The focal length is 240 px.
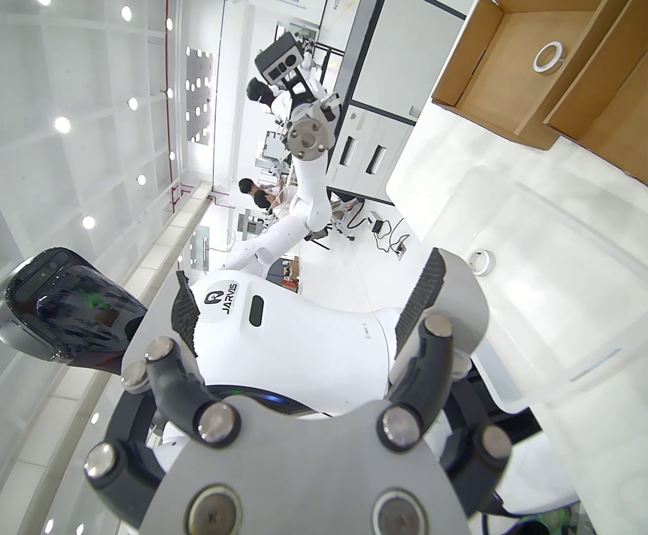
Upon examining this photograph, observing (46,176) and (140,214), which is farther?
(140,214)

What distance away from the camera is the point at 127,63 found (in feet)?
11.387

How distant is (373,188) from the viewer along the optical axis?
1.168m

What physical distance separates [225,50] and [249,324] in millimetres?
5899

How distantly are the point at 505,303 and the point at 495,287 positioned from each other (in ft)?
0.109

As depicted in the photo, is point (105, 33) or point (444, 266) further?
point (105, 33)

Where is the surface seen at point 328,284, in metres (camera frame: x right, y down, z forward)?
(0.240, 0.408, 3.511)

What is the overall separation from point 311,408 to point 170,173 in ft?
20.233

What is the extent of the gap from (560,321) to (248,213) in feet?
19.566

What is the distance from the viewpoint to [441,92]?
0.555 m

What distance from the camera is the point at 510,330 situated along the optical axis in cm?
35.6

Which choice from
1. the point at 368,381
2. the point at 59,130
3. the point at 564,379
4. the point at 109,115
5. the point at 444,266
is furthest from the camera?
the point at 109,115

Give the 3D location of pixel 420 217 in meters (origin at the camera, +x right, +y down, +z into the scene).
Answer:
(0.294, -0.106, 0.645)

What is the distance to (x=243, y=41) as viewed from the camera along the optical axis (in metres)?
4.344

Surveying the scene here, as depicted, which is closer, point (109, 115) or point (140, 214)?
point (109, 115)

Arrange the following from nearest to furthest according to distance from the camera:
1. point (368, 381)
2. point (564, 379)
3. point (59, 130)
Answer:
point (564, 379), point (368, 381), point (59, 130)

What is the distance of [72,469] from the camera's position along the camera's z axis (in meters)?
2.964

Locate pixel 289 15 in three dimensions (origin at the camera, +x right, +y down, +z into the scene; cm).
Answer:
(-36.1, -427.4, 409.2)

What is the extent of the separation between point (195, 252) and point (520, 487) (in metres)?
6.119

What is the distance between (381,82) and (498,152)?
617 mm

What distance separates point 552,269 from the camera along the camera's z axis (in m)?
0.314

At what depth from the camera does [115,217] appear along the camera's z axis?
4095 mm

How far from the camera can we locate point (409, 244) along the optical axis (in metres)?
1.884
